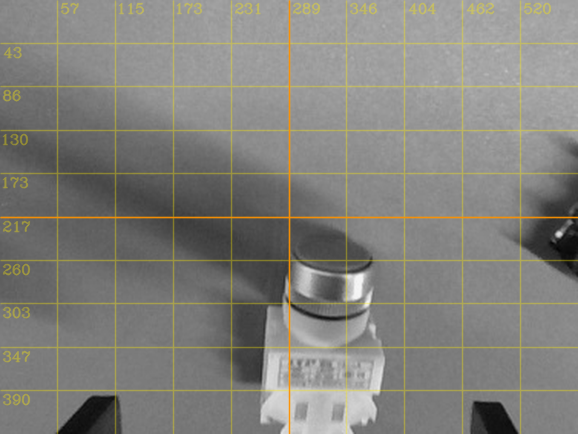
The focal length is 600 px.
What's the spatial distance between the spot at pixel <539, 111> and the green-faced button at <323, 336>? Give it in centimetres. 9.8 cm
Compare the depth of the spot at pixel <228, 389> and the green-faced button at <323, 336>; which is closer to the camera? the green-faced button at <323, 336>
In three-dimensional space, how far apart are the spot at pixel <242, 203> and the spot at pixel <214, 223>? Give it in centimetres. 1.2 cm
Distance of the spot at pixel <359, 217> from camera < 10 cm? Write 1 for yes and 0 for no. 0
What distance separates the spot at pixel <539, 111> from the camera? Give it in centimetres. 18.3 cm
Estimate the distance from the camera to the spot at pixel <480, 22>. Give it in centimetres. 17.2 cm
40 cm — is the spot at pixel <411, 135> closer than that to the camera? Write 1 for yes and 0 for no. 1
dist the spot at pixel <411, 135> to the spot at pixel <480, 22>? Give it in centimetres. 3.9 cm
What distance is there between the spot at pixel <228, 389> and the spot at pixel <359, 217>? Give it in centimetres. 7.9 cm
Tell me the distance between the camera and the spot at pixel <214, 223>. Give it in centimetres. 19.3 cm
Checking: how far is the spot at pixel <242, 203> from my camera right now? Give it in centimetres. 19.1 cm
